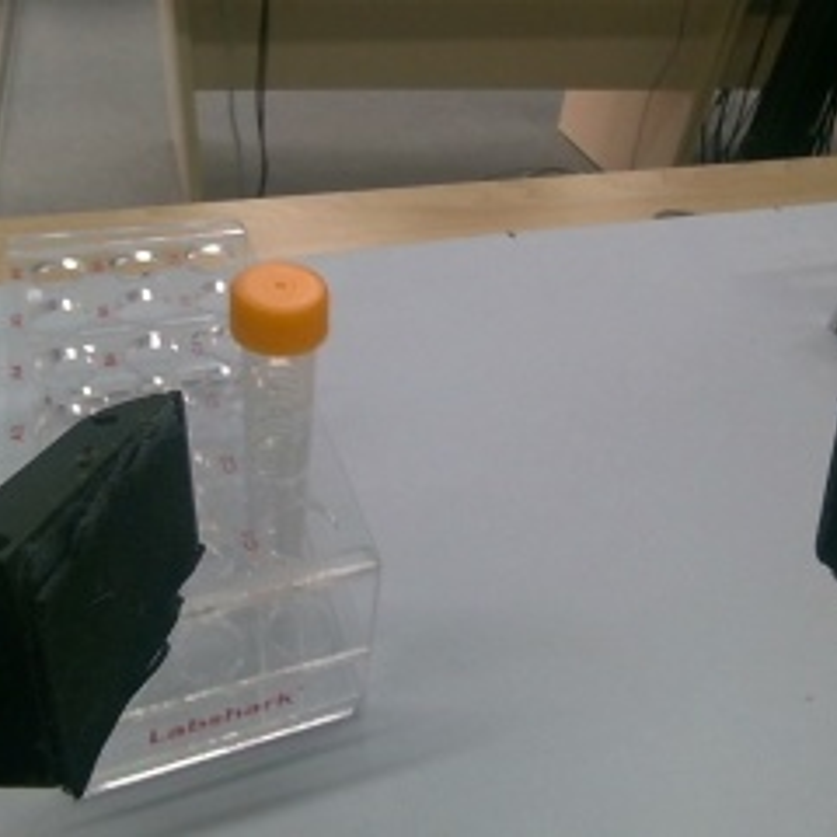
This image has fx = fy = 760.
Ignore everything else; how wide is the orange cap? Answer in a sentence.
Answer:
Side to side, the width of the orange cap is about 0.8 inches.
